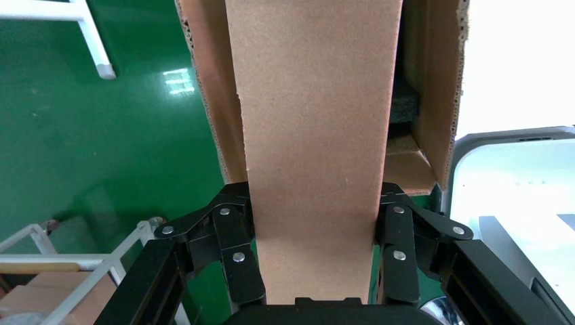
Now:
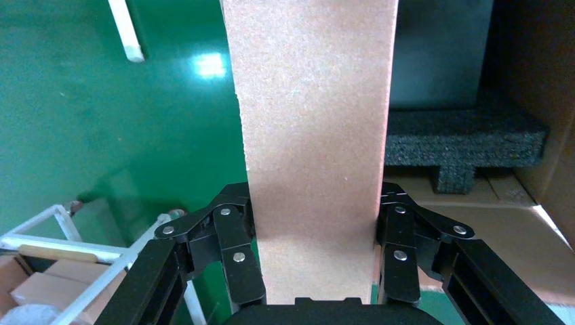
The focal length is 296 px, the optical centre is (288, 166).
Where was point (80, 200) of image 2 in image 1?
[56, 219]
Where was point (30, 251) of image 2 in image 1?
[8, 268]
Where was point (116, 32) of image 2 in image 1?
[86, 53]
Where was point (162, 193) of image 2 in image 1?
[139, 202]
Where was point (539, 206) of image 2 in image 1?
[420, 150]
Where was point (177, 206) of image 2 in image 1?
[156, 214]
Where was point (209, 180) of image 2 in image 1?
[183, 184]
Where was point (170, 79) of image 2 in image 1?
[140, 92]
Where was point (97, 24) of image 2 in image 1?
[68, 46]
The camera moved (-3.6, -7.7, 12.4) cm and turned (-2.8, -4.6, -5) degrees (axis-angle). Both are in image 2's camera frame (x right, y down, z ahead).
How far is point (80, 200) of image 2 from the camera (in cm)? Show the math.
In image 1: (56, 219)
Lens distortion: small
Without the rotation = (56, 219) rotated by (2.8, 4.6, 5) degrees = (90, 184)
Disparity in y = 184 - 200 = -16 px
Pixels from centre = 184 - 166 = 18 px
Depth = (focal length * move down - pixels from centre * move ahead) / disparity = (296 * (-7.7) - 18 * 12.4) / (-16) = (-2279.2 - 223.2) / (-16) = -2502.4 / (-16) = 156.4 cm
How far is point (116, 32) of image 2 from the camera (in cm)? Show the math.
In image 1: (86, 53)
Lens distortion: small
Without the rotation = (86, 53) rotated by (2.8, 4.6, 5) degrees = (126, 26)
Disparity in x = 126 - 116 = 10 px
Pixels from centre = 126 - 288 = -162 px
Depth = (focal length * move right - pixels from centre * move ahead) / disparity = (296 * (-3.6) - (-162) * 12.4) / 10 = (-1065.6 - (-2008.8)) / 10 = 943.2 / 10 = 94.3 cm
